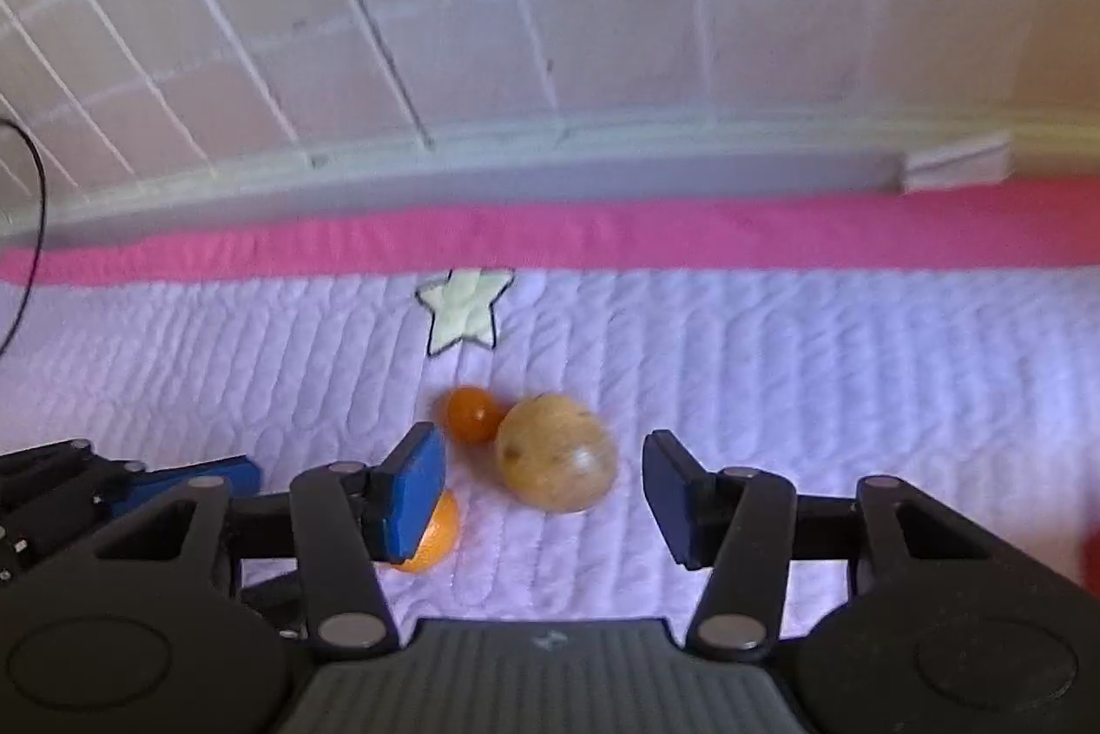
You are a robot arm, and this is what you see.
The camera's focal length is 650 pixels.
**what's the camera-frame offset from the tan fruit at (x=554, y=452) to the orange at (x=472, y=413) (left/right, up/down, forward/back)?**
3.1 centimetres left, 0.7 centimetres up and 3.5 centimetres forward

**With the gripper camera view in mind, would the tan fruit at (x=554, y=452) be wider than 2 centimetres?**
yes

